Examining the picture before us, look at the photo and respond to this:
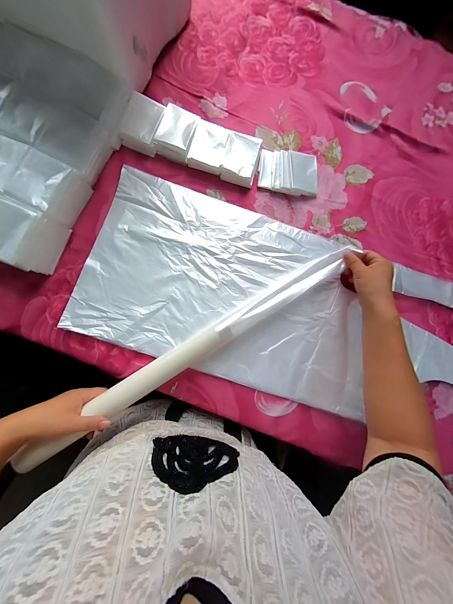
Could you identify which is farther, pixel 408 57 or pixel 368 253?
pixel 408 57

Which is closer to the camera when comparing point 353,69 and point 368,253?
point 368,253

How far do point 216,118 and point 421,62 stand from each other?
0.497 metres

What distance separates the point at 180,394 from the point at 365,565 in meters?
0.288

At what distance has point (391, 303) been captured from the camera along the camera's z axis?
1.120 ft

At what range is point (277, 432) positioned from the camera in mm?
390

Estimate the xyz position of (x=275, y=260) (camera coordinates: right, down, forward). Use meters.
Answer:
(0.093, -0.079, 0.419)

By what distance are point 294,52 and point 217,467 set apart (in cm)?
78.4

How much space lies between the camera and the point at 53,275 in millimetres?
384

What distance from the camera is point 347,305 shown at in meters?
0.416

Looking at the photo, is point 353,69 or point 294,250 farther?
point 353,69

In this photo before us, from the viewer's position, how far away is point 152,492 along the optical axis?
0.698 feet

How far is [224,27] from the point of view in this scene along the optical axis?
47.0 centimetres

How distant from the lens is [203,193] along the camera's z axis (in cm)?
42.7

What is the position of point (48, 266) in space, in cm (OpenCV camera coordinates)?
(-30.6, -6.1, 37.9)

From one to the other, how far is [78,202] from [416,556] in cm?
60.3

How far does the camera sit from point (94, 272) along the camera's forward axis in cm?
38.5

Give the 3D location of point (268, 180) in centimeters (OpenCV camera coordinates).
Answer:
(8.3, -24.1, 43.5)

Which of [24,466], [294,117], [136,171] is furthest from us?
[294,117]

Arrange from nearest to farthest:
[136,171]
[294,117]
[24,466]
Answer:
[24,466] → [136,171] → [294,117]

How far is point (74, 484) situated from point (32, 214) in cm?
36.3

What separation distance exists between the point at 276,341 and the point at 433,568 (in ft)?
0.907

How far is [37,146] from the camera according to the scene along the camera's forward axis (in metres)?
0.351
